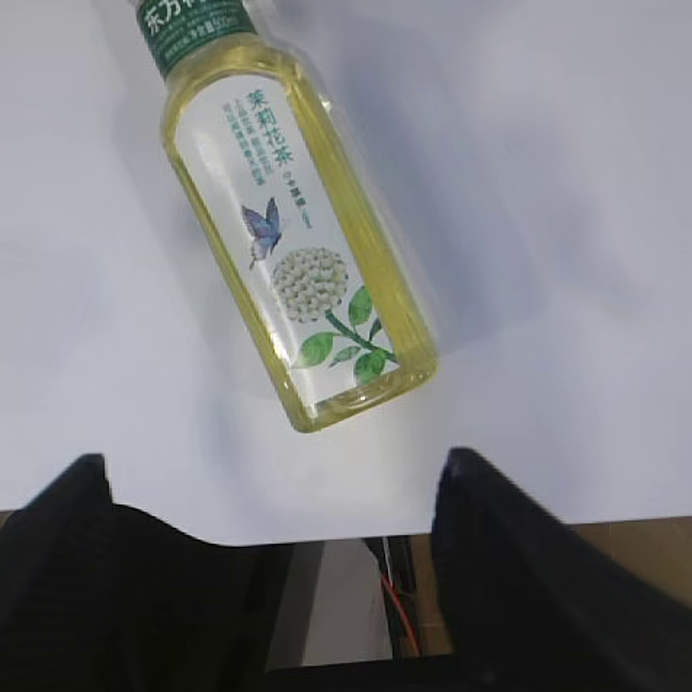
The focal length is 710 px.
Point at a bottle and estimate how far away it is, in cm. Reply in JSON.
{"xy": [285, 211], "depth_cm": 24.5}
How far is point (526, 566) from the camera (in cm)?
8.3
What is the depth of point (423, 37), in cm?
29.5
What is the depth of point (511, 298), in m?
0.295
